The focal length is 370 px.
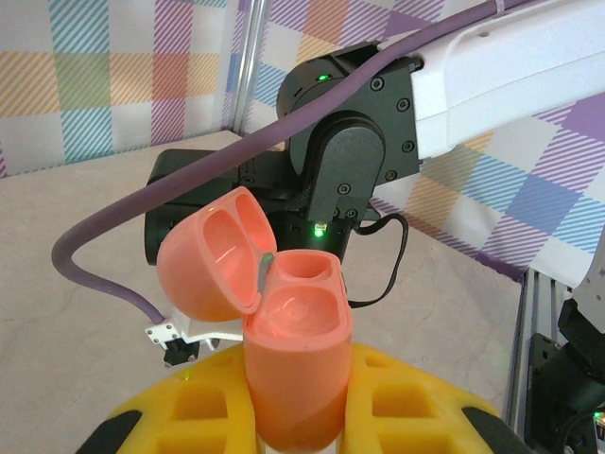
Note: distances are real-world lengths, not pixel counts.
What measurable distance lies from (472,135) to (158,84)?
66.5cm

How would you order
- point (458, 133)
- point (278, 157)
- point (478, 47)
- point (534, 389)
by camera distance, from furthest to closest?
point (534, 389) > point (278, 157) > point (458, 133) > point (478, 47)

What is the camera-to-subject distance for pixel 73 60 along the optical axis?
1.826 feet

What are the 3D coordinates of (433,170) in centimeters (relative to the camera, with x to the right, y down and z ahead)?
(27.6, -11.6, 75.0)

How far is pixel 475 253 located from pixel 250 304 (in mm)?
785

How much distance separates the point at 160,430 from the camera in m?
0.057

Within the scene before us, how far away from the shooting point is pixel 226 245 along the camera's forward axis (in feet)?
0.273

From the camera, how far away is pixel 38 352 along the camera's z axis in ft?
1.103

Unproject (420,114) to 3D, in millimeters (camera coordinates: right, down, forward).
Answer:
(60, -55, 181)

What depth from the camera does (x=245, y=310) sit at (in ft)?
0.228

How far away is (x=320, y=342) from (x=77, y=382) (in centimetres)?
34.6

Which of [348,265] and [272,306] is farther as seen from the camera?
[348,265]

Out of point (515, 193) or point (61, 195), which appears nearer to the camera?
point (61, 195)

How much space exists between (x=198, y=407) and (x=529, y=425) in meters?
0.465

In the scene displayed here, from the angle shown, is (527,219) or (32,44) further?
(527,219)

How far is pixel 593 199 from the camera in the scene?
0.626 meters

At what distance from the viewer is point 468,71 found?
0.576 ft

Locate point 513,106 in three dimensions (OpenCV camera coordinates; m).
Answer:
(0.113, -0.063, 0.191)

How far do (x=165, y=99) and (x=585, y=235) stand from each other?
82.5 centimetres

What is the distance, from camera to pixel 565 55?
181 millimetres

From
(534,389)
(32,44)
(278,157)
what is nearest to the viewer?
(278,157)

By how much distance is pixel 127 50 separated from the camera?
62.2cm

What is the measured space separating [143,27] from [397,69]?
616mm
